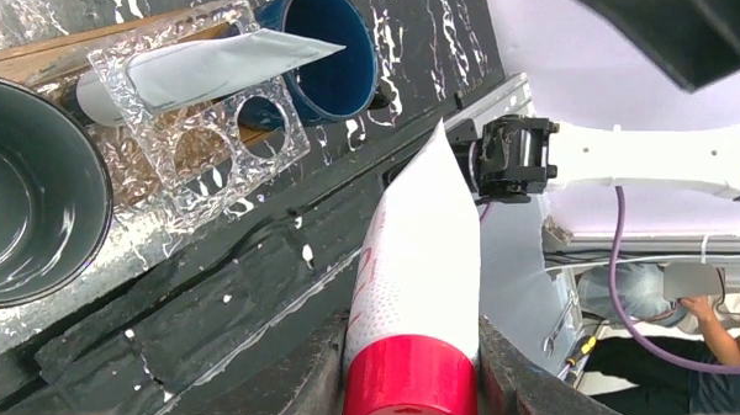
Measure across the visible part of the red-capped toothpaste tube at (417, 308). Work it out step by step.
Actual size ~ 3.0 cm
Edge pixels: (351, 308), (477, 309)
Apparent size = sqrt((477 - 351)**2 + (309 - 308)**2) = 126 px
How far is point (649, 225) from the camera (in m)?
0.846
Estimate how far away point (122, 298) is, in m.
0.357
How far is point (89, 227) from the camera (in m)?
0.242
